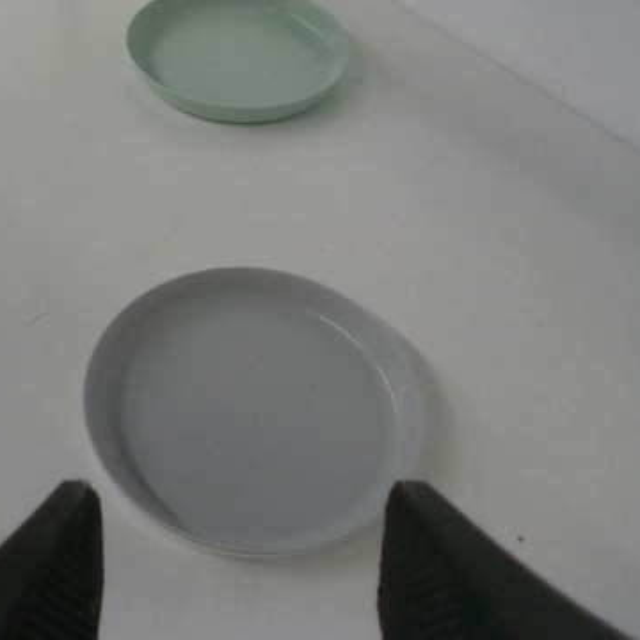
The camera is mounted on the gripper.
Determine the physical width of the grey bowl at x=256, y=408. In metres, please. Number only.
0.187
So which is further, the grey bowl at x=256, y=408 or the green bowl at x=239, y=56?
green bowl
